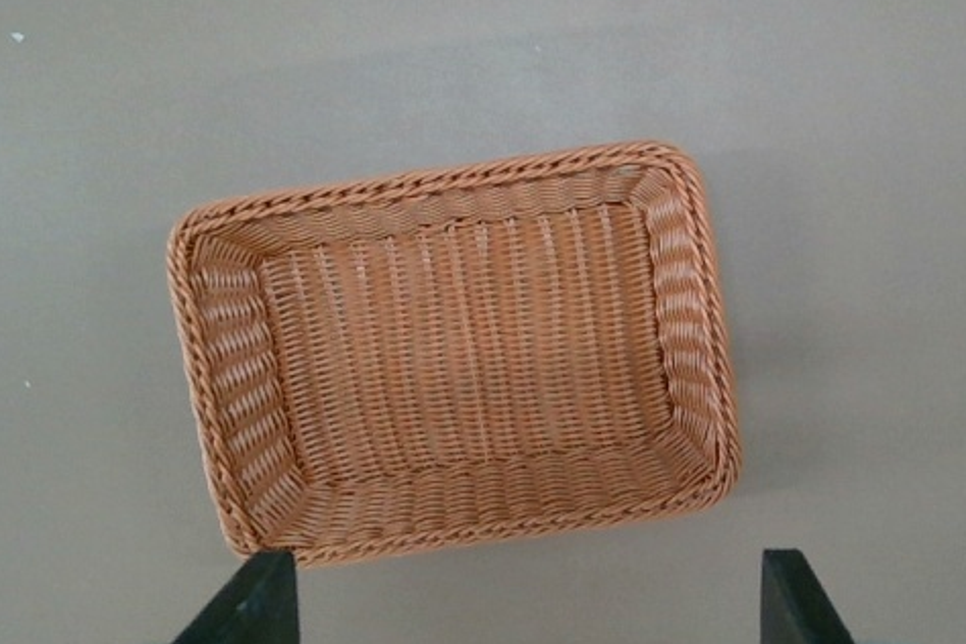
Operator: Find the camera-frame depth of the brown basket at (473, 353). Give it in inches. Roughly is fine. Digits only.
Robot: 22
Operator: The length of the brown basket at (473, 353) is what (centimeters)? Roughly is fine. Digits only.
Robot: 34
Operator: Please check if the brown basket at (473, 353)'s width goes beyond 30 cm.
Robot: no
